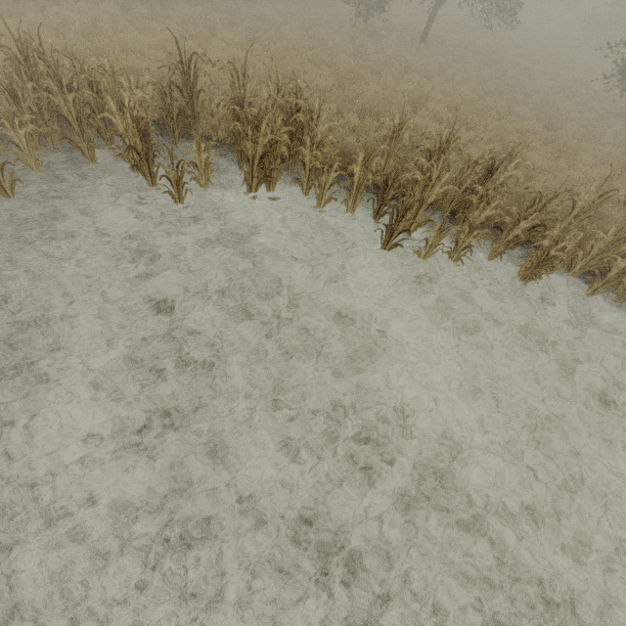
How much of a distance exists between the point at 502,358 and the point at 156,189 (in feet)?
24.5

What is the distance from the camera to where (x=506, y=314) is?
6211 millimetres

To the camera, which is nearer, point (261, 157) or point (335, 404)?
point (335, 404)

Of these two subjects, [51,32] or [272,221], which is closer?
[272,221]

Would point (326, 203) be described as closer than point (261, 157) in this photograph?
No

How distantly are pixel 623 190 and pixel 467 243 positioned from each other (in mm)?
7670

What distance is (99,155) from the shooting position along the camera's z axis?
6867mm

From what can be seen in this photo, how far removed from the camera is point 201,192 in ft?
22.3

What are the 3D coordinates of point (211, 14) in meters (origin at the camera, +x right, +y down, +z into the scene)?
(-4.79, -14.13, 14.80)

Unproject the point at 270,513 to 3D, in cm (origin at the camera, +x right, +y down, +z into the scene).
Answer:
(-48, 227, 354)

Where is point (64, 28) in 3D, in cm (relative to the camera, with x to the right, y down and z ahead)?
(-811, -926, 1020)

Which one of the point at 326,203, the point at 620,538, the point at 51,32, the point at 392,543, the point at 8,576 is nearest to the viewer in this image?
the point at 8,576

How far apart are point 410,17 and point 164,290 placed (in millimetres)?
34786

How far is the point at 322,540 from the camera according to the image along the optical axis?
3.48 meters

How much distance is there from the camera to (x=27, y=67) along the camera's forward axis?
5.90m

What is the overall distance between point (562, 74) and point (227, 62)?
27.2 meters

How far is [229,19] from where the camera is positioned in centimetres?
1427

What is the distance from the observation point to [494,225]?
7.77 meters

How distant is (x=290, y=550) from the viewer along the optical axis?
11.1 feet

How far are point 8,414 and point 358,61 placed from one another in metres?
16.6

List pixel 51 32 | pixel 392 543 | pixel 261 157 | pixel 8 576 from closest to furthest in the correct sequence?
pixel 8 576 < pixel 392 543 < pixel 261 157 < pixel 51 32

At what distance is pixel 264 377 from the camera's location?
4520mm

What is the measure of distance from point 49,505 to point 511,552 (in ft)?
17.0
